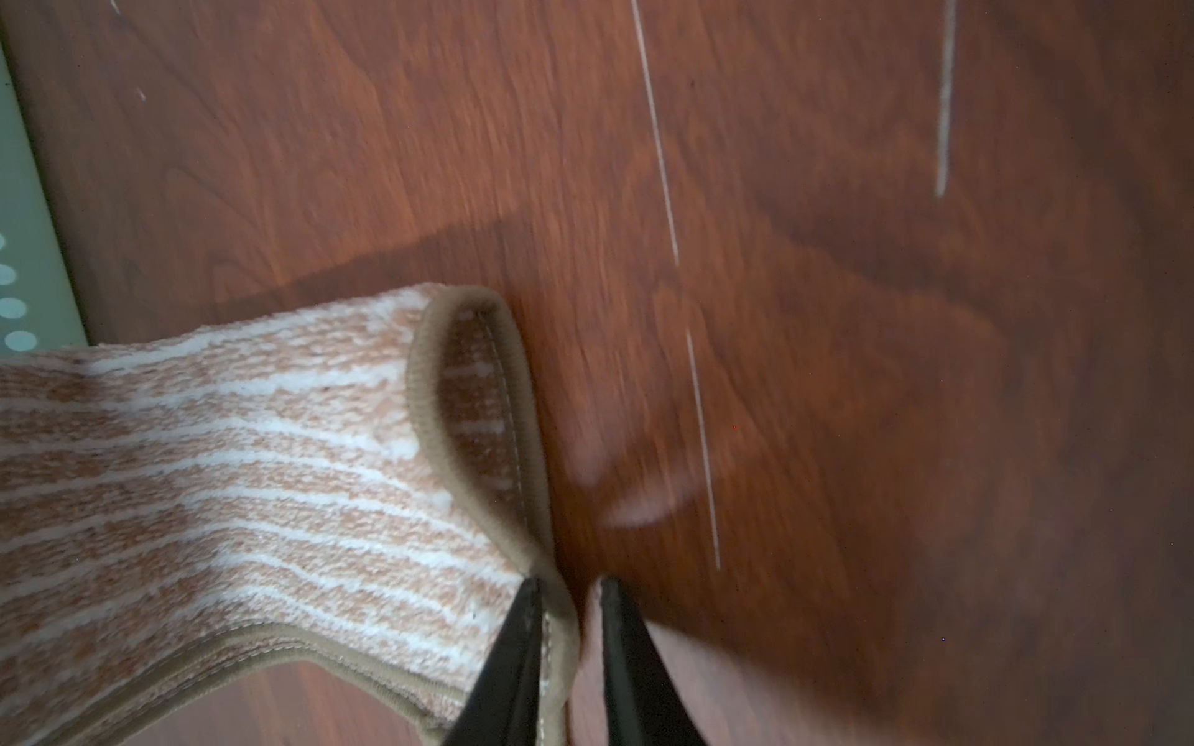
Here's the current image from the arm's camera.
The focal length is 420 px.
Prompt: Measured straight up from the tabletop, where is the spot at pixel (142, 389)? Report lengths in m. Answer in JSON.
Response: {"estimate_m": 0.03}

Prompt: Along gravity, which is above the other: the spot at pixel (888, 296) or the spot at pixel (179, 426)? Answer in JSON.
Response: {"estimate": "spot at pixel (179, 426)"}

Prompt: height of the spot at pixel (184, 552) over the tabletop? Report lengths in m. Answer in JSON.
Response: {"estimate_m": 0.03}

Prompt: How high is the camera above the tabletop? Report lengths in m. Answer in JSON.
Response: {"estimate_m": 0.08}

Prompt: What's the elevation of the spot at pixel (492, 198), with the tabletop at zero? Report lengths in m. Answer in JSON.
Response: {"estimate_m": 0.00}

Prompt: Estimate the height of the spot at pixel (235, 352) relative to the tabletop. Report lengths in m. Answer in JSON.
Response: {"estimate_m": 0.02}

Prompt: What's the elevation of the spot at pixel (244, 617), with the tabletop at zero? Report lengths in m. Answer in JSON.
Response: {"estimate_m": 0.02}

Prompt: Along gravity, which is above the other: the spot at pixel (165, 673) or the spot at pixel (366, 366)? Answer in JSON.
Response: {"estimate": "spot at pixel (165, 673)"}

